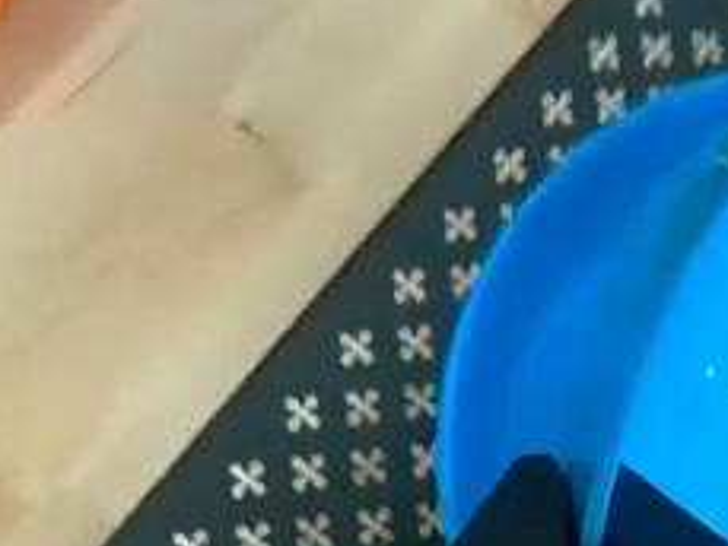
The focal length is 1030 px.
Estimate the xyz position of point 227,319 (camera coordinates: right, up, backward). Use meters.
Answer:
(-0.043, -0.015, -0.340)

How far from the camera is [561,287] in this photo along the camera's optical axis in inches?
5.97

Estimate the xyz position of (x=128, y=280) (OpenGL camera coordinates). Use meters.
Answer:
(-0.073, -0.003, -0.343)

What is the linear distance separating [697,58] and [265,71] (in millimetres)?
176

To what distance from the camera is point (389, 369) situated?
20.3 cm

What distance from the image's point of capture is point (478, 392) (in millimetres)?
150

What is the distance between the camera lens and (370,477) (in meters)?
0.198

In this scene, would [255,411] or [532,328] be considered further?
[255,411]

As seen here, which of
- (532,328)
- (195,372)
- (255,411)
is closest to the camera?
(532,328)

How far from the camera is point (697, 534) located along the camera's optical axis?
0.083 metres

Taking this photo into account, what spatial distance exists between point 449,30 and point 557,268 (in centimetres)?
22.7

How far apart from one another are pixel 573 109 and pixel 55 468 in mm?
203

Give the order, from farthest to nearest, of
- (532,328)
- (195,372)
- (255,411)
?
(195,372) → (255,411) → (532,328)

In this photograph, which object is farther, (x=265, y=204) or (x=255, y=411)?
(x=265, y=204)

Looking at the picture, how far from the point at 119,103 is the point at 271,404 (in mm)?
185

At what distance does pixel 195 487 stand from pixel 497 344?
0.247ft

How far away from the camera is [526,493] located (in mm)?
93

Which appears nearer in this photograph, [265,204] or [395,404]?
[395,404]

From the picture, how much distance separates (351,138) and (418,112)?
0.080ft

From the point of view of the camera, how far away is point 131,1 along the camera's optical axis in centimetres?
36.4

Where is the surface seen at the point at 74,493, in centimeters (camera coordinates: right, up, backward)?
(-8.8, -6.8, -32.8)

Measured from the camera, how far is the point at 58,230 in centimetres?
34.6

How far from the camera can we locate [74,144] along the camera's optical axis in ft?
1.157
